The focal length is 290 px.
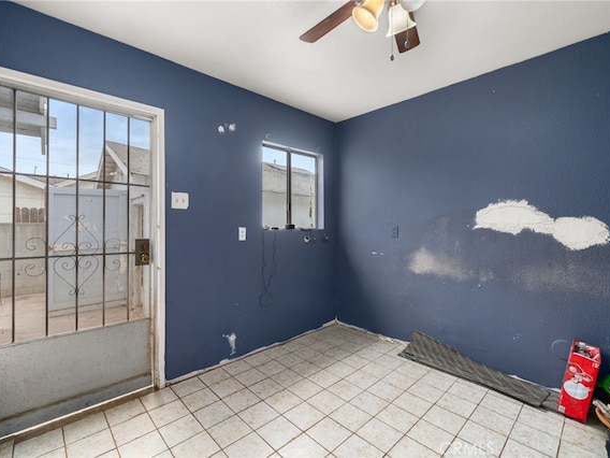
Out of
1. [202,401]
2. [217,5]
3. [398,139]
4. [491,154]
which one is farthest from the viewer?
[398,139]

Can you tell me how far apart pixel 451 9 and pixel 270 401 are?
9.37 ft

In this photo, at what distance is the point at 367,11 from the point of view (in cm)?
136

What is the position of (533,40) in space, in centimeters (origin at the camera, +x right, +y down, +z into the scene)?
(163, -135, 209)

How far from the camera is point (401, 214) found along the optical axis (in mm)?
3134

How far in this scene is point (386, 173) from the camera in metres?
3.25

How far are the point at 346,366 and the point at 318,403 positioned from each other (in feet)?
2.08

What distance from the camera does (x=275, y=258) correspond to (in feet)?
10.0

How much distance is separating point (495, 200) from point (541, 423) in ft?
5.36

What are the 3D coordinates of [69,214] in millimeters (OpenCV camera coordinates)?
(-1595, -98, 1892)

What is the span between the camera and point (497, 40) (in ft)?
6.82

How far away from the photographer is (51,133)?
183cm

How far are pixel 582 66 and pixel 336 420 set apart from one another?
3.05 meters

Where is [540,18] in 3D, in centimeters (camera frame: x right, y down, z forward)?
(151, -135, 188)

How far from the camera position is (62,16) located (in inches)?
69.4

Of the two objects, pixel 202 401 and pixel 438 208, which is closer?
pixel 202 401

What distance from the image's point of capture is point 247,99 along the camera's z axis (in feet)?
9.13

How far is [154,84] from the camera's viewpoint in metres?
2.18

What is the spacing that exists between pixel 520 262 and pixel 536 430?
1.18 metres

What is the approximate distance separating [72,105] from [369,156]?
109 inches

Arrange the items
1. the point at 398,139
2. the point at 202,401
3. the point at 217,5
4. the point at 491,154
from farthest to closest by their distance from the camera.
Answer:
the point at 398,139, the point at 491,154, the point at 202,401, the point at 217,5

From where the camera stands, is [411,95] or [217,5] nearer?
[217,5]

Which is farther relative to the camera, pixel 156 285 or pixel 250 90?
pixel 250 90
